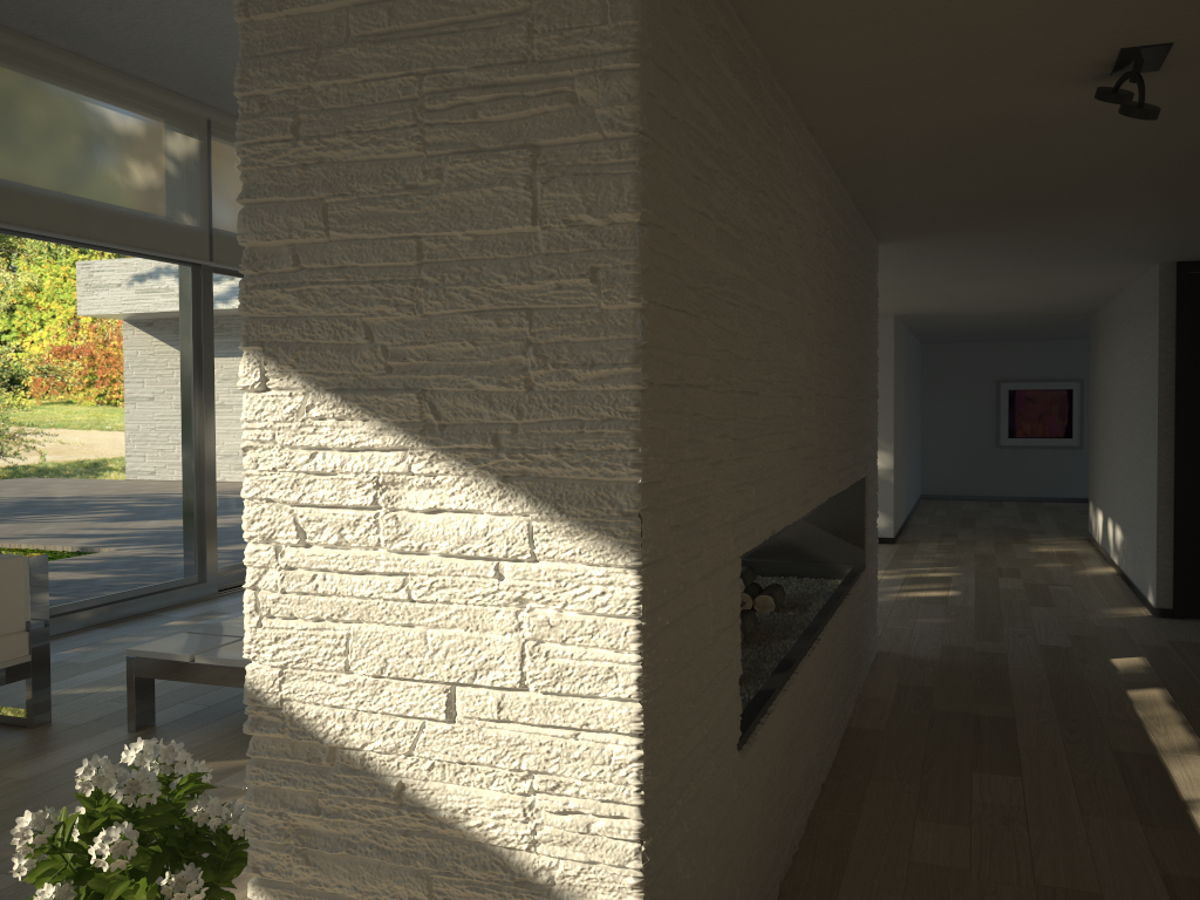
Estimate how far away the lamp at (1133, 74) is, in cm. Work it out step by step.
Opposite edges: (1153, 44), (1140, 119)
Physical size ~ 17.3 cm
Size in the image = sqrt((1153 - 1140)**2 + (119 - 44)**2) = 76 px
Focal length ~ 1040 px
Depth = focal length * physical size / size in the image = 1040 * 17.3 / 76 = 236.7 cm
